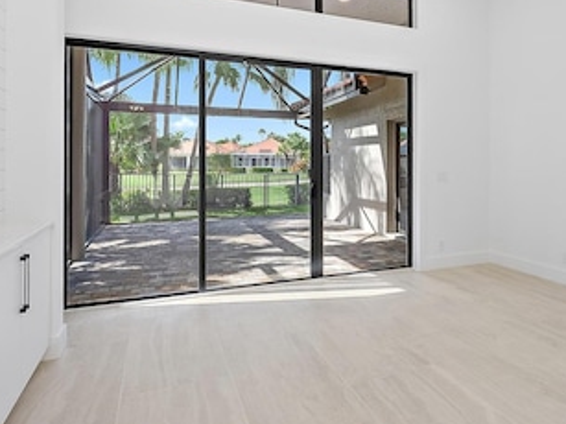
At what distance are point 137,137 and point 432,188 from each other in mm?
3337

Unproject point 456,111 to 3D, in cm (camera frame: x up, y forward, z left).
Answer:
(129, 490, -223)

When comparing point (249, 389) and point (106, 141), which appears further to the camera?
point (106, 141)

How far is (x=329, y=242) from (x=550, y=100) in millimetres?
3204

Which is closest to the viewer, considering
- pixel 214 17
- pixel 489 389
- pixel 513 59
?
pixel 489 389

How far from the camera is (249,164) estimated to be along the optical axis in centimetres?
439

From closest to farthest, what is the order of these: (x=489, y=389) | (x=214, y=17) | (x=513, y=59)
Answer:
1. (x=489, y=389)
2. (x=214, y=17)
3. (x=513, y=59)

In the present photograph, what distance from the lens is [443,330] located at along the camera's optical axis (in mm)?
3198

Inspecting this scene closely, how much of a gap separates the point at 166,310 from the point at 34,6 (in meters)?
2.56

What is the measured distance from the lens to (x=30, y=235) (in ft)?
7.95

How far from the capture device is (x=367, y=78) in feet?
17.0

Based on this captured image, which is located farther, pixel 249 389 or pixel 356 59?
pixel 356 59

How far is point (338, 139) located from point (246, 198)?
141 centimetres

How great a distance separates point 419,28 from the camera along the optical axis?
4.60m

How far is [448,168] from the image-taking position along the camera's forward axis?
4923 mm

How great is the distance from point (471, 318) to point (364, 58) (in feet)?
9.52

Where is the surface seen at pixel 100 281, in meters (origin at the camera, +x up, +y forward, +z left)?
(-0.64, 4.40, 1.75)

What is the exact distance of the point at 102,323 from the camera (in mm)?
3624

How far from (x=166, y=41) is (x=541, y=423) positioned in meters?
3.95

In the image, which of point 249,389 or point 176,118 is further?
point 176,118

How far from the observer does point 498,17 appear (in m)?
4.78

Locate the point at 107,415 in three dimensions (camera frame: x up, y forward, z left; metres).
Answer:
(-1.02, 2.37, 0.87)

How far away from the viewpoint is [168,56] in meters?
3.98
